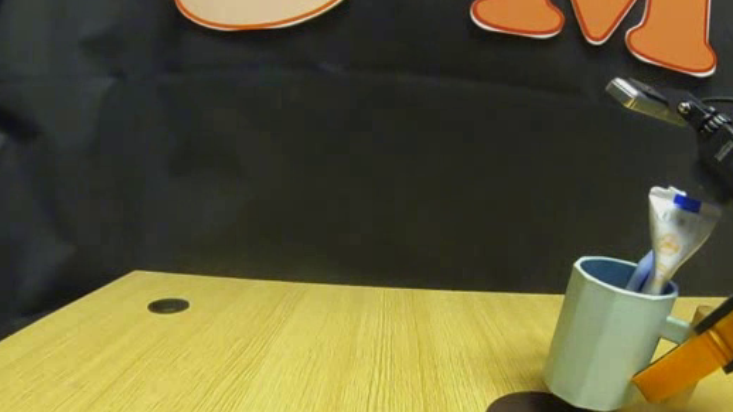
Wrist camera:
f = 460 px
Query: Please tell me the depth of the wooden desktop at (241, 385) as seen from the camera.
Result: 13.8 inches.
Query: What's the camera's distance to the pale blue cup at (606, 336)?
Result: 10.2 inches.
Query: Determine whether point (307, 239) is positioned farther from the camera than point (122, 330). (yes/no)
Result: Yes.
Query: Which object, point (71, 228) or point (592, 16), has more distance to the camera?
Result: Point (71, 228).
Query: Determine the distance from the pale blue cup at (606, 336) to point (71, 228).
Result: 26.7 inches.
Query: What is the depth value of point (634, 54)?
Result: 19.6 inches.
